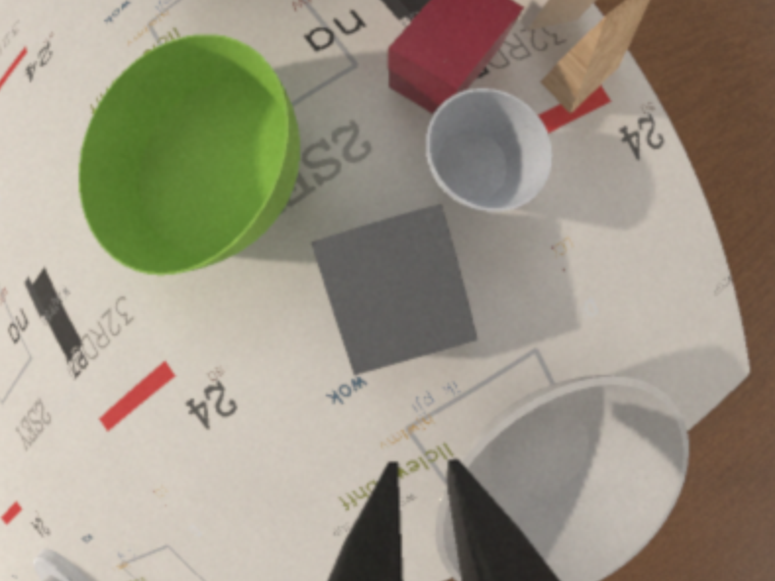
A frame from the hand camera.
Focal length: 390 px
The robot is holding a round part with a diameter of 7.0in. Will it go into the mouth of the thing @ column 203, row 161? No.
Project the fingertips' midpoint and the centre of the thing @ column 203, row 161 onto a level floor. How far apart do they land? 6.6in.
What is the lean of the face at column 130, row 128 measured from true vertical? 10°.
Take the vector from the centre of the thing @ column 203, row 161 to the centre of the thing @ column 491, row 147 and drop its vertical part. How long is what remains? 5.5in.
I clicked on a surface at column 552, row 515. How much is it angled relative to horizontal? 50°.
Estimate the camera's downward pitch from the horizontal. 83°.
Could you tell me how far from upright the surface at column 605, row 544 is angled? 27°.
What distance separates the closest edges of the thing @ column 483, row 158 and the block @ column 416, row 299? 0.2in.
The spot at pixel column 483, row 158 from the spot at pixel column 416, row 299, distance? 3.3in.
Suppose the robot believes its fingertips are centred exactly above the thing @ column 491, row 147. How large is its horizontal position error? 4.9in.
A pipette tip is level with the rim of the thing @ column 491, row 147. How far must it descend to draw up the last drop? 1.5in.
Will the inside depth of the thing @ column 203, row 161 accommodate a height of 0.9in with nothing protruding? Yes.
